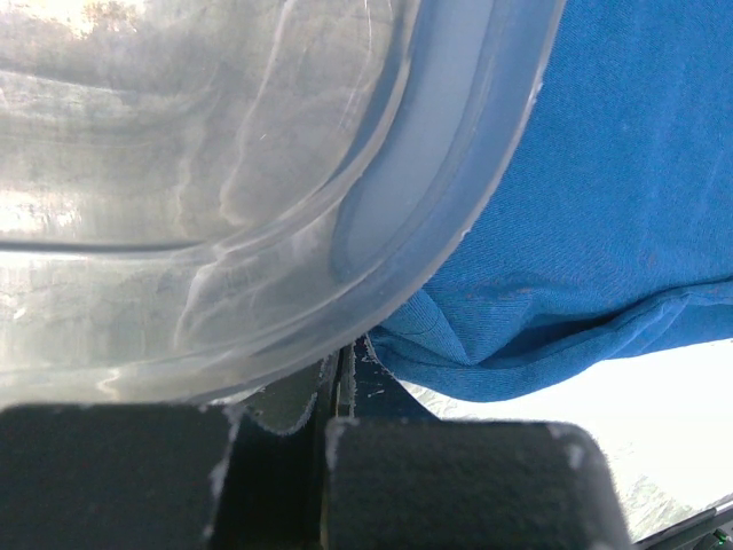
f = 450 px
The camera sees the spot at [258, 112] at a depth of 0.126 m.
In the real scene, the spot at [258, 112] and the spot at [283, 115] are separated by 0.007 m, point to point.
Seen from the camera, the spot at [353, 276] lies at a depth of 0.163 m.
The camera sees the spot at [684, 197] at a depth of 0.223 m.
